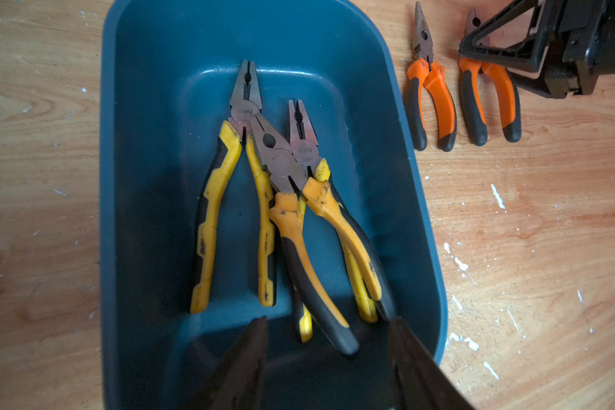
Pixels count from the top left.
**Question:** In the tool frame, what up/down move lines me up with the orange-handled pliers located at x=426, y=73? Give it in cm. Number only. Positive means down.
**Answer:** -8.9

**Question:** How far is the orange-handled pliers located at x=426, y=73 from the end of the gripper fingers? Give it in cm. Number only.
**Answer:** 24.4

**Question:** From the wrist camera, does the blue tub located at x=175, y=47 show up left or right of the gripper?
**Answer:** left

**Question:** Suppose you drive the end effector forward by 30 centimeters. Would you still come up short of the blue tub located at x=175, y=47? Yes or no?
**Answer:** no

